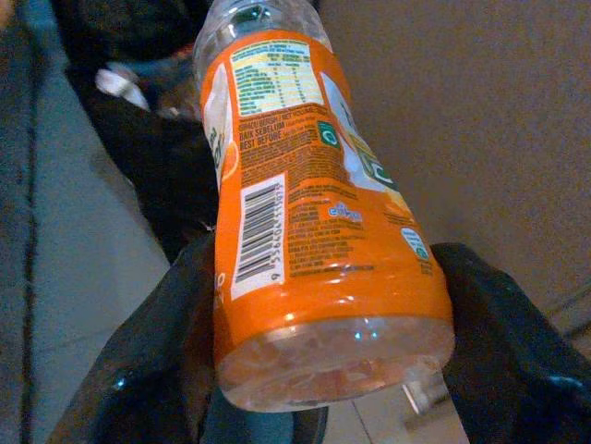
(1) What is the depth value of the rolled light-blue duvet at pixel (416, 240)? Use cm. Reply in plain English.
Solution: No rolled light-blue duvet in view, so I can't say.
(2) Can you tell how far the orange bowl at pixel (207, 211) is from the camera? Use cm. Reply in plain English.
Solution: This photo doesn't show any orange bowl.
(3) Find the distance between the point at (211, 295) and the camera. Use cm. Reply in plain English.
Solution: From the viewpoint of this photo, the point at (211, 295) is 7.7 cm away.
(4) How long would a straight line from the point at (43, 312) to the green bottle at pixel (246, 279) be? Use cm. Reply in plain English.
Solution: I can't find the green bottle in this picture.
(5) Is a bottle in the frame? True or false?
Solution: True
